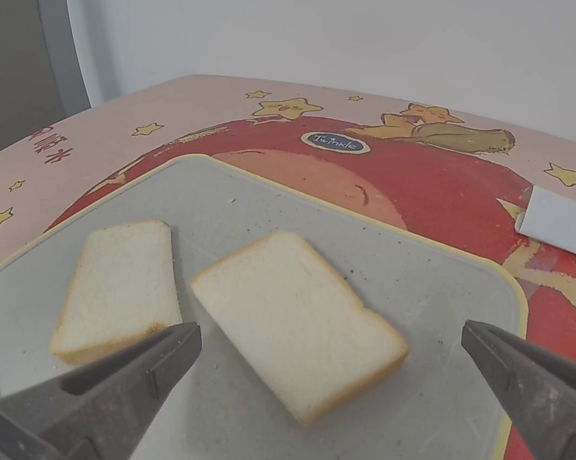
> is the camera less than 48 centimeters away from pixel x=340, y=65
Yes.
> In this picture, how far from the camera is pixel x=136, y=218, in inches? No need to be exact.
Roughly 7 inches.
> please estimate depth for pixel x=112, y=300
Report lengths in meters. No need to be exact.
Around 0.12 meters.
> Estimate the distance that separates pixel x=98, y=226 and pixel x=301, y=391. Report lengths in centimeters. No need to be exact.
It's about 17 centimeters.
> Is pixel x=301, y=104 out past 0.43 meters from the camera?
No.
